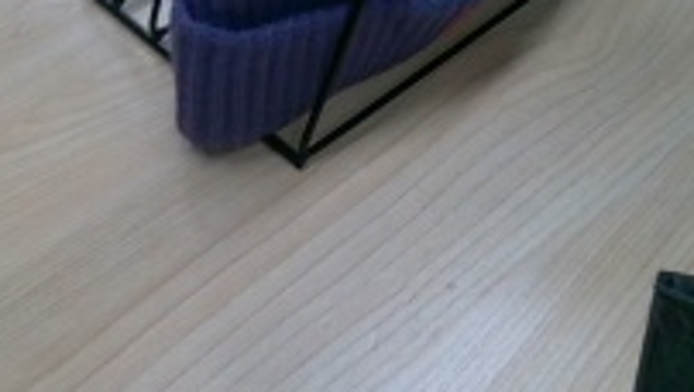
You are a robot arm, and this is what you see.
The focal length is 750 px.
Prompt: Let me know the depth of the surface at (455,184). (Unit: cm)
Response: ~28.0 cm

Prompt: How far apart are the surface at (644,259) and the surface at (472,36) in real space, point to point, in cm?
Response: ~11.6 cm

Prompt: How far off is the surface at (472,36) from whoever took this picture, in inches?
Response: ~12.8 in

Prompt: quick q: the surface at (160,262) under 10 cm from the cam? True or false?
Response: false

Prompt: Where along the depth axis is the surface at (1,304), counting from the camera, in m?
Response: ~0.239 m

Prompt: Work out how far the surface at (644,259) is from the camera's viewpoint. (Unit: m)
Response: ~0.263 m

